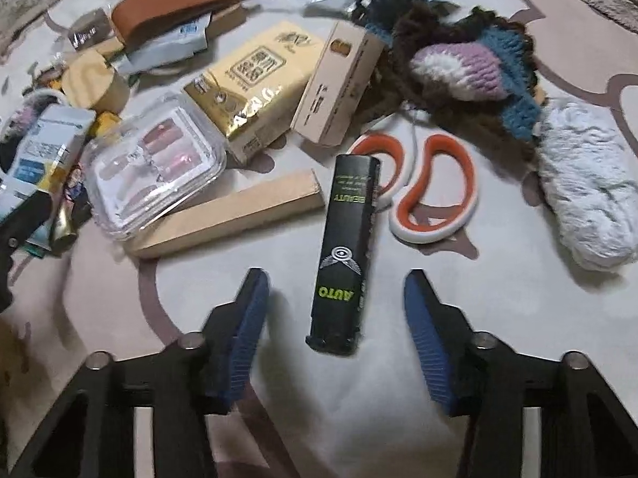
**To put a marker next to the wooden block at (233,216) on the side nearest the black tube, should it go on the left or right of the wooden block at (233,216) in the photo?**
Right.

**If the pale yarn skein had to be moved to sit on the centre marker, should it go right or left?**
Left.

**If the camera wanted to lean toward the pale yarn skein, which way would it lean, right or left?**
Right.

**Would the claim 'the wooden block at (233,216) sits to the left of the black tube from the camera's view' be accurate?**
Yes.

